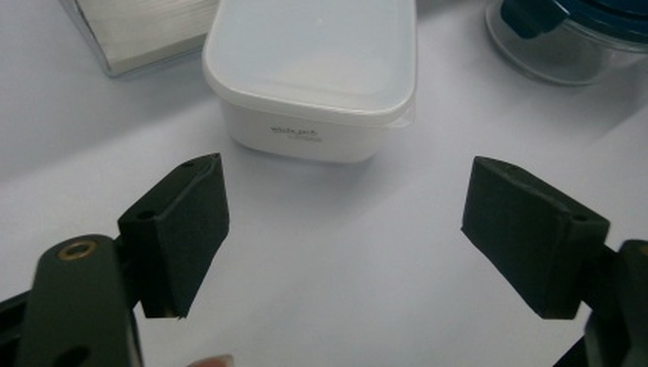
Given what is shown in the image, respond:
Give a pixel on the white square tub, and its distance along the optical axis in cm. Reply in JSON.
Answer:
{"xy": [314, 69], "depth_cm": 17.0}

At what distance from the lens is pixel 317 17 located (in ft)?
0.61

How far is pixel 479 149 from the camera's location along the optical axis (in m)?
0.24

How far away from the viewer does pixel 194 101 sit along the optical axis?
22.7 cm

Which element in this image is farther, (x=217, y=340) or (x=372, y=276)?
(x=372, y=276)

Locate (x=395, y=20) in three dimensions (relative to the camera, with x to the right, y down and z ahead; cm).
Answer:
(4.1, -9.5, 19.2)

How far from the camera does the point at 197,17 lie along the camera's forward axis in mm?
241

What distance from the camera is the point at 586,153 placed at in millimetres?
254

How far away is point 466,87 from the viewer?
10.49 inches

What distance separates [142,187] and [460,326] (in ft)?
0.66

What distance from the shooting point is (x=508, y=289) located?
0.654 ft

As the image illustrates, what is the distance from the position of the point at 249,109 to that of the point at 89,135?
117 millimetres

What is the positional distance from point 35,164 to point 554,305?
10.07 inches

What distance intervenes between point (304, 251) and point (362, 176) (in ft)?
0.21

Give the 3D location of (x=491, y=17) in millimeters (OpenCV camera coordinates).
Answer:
(153, -152, 300)

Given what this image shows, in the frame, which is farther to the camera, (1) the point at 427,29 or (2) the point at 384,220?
(1) the point at 427,29

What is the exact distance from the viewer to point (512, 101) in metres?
0.27

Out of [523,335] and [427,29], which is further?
[427,29]
